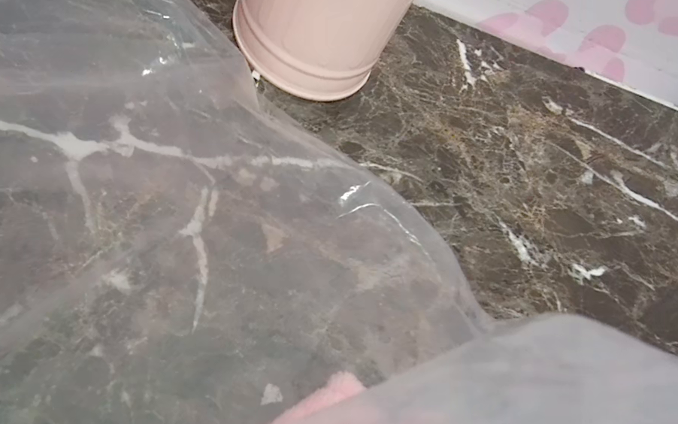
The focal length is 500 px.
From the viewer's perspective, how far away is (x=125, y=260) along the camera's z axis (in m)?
0.211

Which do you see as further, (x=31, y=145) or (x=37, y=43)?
(x=37, y=43)

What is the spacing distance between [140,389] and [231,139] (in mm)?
133

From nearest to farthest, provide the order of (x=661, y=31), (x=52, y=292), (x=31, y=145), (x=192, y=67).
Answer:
(x=52, y=292) < (x=31, y=145) < (x=192, y=67) < (x=661, y=31)

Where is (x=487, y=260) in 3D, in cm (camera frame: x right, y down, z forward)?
(7.9, 2.8, 30.5)

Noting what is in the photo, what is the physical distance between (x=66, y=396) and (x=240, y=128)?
157 mm

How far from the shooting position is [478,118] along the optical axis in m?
0.368

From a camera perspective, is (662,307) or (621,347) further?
(662,307)

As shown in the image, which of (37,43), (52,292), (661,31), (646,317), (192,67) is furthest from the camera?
(661,31)

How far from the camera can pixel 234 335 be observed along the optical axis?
0.711ft

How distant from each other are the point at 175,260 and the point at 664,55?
1.436 ft

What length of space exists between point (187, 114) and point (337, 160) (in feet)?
0.283

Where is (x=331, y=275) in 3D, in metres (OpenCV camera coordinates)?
(-0.006, 0.031, 0.254)

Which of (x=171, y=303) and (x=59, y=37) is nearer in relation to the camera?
(x=171, y=303)

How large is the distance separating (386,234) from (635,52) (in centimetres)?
31.0

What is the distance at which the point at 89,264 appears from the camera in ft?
0.666

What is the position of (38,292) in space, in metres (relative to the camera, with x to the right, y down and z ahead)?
(-0.125, 0.031, 0.188)

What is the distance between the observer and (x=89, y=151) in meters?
0.230

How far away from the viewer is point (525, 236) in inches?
12.94

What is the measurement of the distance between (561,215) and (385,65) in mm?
142

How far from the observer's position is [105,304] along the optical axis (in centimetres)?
19.8

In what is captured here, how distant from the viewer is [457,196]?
32.1cm

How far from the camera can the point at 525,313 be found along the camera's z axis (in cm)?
29.7
